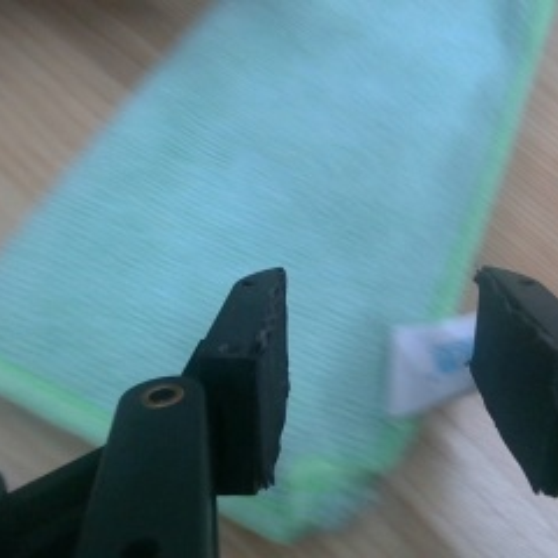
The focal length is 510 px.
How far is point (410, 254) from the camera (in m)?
0.162
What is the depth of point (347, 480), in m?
0.131
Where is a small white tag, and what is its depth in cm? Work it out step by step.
Pixel: (431, 377)
Endpoints: (432, 324), (432, 405)
Span in pixels = 405 - 324 = 81 px
Real span ≈ 2.4 cm
Distance = focal length * real span / span in pixels = 510 * 2.4 / 81 = 15.1 cm
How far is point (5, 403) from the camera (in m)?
0.139
